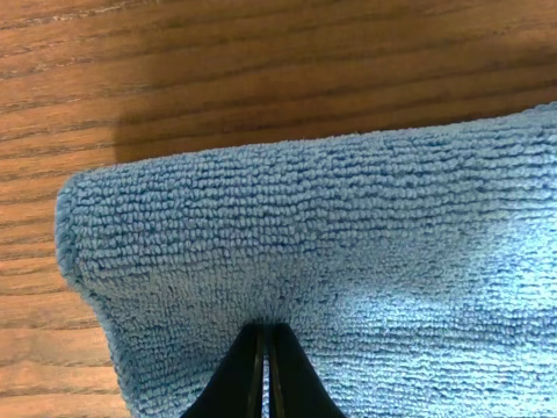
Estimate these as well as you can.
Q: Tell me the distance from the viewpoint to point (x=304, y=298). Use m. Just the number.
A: 0.085
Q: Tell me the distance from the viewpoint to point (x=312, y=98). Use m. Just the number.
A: 0.090
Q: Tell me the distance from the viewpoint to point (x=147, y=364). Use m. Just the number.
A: 0.089
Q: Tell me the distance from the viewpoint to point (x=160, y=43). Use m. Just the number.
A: 0.087
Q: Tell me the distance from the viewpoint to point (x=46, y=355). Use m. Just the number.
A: 0.106
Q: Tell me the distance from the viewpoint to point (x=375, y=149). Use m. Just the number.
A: 0.075
